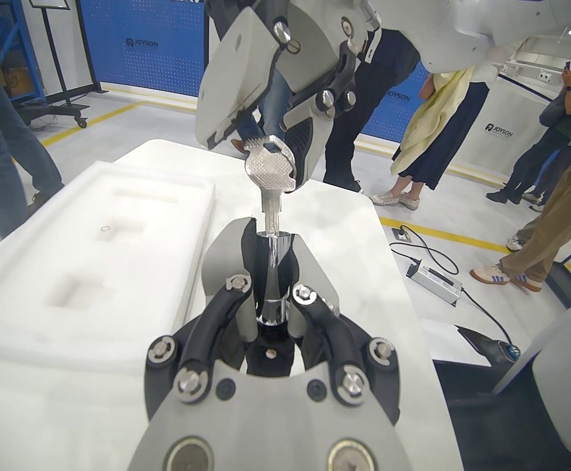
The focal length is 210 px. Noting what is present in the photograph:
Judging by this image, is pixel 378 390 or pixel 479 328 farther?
pixel 479 328

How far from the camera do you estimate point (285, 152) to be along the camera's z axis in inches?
4.08

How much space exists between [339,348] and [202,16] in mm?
3242

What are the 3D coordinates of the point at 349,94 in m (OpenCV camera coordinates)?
(0.045, -0.084, 0.121)

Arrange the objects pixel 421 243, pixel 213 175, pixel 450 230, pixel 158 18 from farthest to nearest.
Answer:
pixel 158 18 → pixel 450 230 → pixel 421 243 → pixel 213 175

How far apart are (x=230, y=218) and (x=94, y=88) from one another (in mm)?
3673

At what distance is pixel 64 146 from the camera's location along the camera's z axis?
5.089 feet

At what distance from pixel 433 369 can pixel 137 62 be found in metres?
3.668

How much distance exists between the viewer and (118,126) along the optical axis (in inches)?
76.93

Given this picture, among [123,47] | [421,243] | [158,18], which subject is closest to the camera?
[421,243]

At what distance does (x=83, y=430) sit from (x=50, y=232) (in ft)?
0.712

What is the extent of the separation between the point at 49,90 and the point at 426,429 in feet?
11.704

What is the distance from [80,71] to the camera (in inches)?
91.08

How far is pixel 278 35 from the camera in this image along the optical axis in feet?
0.265

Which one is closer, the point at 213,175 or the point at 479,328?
the point at 213,175

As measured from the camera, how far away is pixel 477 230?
5.935ft

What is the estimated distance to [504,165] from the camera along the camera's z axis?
2732 millimetres

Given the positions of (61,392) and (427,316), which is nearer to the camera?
(61,392)

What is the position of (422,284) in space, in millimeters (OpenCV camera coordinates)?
(837, 255, 1171)

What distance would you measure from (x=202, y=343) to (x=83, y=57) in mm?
3872

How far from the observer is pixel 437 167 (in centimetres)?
146.1

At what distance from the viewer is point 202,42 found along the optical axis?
2.264 meters

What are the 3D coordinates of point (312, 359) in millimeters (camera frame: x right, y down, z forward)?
(15, 45, 79)
